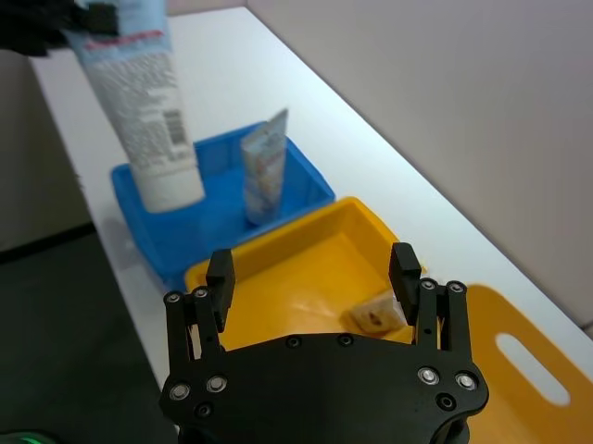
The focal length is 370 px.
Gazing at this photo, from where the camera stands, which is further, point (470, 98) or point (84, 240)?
point (84, 240)

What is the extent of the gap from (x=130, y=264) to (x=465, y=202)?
0.528 m

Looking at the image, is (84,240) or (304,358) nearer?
(304,358)

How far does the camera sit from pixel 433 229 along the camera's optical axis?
57.4 cm

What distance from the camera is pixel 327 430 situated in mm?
97

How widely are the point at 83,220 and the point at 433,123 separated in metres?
1.228

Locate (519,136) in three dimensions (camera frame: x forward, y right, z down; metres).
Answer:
(0.497, 0.304, -0.117)

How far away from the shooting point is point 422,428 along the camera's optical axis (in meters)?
0.093

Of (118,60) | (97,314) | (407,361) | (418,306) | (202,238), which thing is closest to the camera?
(407,361)

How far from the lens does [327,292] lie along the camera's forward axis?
18.37 inches

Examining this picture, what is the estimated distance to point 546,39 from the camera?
41.7 cm

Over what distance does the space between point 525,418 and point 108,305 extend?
1.153 metres

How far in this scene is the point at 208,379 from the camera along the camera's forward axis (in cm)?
11.3

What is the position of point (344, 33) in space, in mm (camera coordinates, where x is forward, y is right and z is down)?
(665, 85, -345)

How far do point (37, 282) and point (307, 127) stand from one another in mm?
1069

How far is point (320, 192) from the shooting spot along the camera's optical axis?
18.78 inches

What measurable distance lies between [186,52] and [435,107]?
0.520m

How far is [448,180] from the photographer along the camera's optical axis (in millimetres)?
628

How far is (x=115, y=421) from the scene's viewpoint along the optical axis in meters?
0.980

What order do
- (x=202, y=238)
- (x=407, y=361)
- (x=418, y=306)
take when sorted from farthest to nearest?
(x=202, y=238), (x=418, y=306), (x=407, y=361)

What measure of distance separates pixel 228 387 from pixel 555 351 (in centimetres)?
34.4

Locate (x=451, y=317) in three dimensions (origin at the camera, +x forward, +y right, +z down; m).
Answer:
(0.141, 0.060, 0.038)

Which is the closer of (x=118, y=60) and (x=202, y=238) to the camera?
(x=118, y=60)
